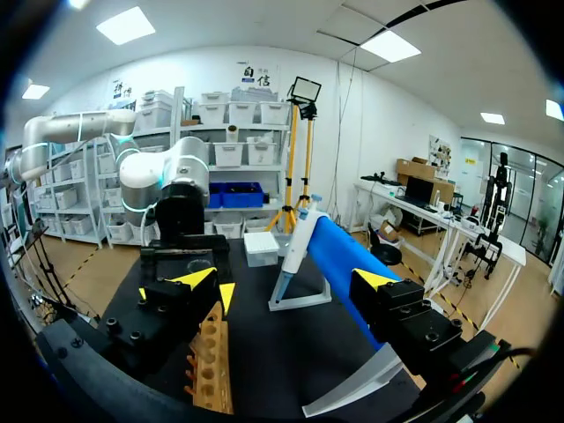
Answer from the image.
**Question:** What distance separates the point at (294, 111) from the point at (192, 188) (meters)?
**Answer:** 1.65 m

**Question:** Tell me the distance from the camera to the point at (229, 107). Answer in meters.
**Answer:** 1.61 m

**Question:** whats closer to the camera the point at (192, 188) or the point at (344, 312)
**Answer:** The point at (192, 188)

